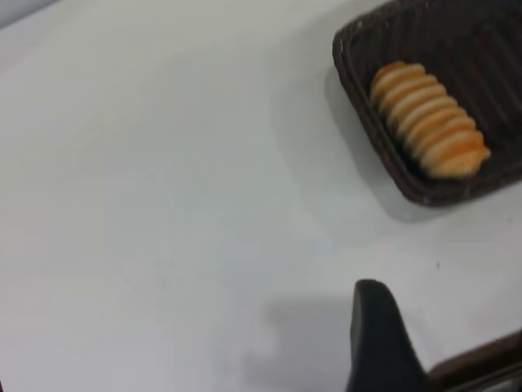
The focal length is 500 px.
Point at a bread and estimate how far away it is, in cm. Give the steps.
Position in the image: (435, 130)
Opposite edges: (402, 142), (453, 98)
Size in pixels = sqrt((453 - 402)^2 + (142 - 98)^2) = 67 px
Physical size ≈ 6.2 cm
Distance = focal length * physical size / size in pixels = 500 * 6.2 / 67 = 46.3 cm
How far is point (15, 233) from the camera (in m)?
0.586
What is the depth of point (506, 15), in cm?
54.1
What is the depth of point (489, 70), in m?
0.539
